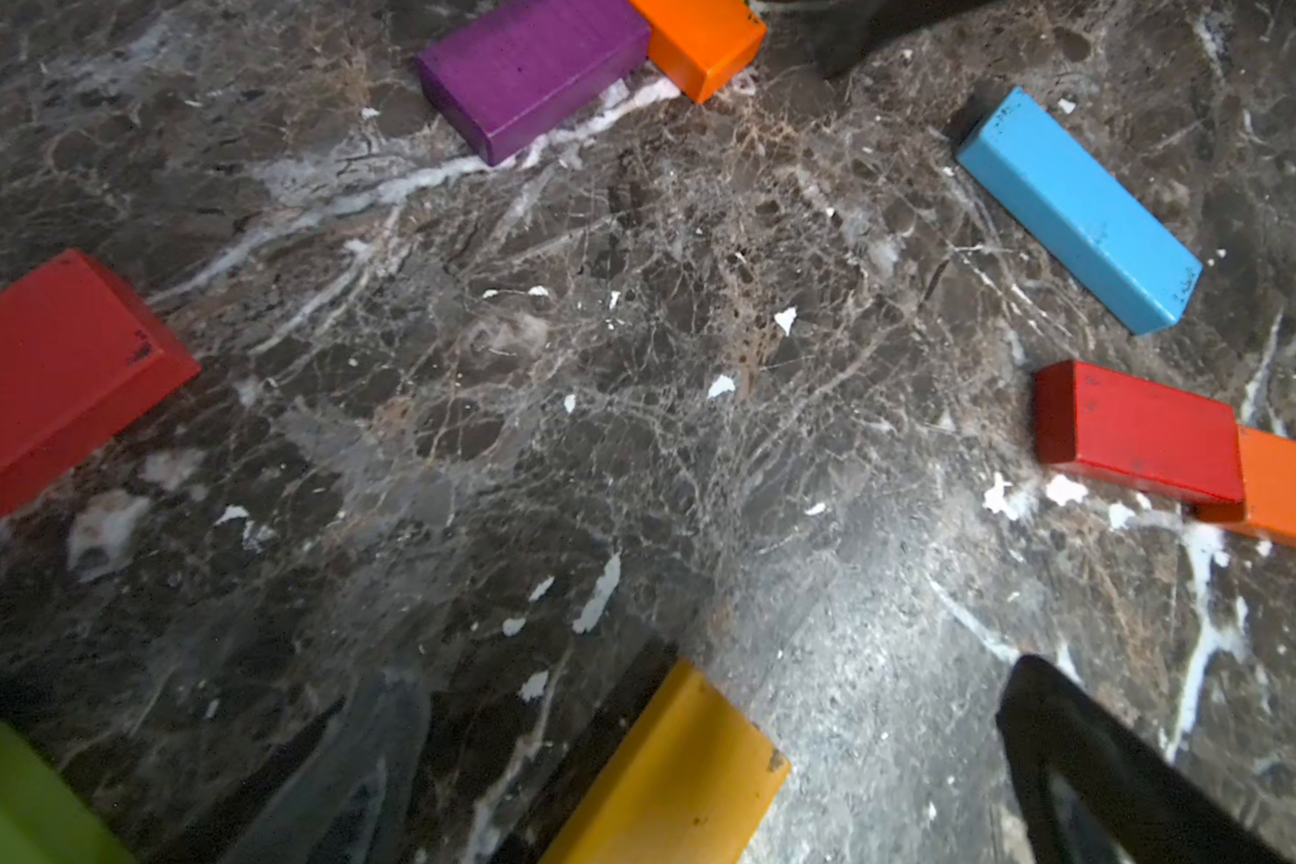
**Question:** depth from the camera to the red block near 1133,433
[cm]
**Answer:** about 17.4 cm

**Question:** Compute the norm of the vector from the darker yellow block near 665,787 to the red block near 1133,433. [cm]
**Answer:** about 15.8 cm

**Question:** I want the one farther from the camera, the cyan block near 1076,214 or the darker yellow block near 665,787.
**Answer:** the cyan block

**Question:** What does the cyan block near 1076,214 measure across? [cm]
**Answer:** about 3.2 cm

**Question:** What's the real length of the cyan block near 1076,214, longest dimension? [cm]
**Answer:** about 8.7 cm

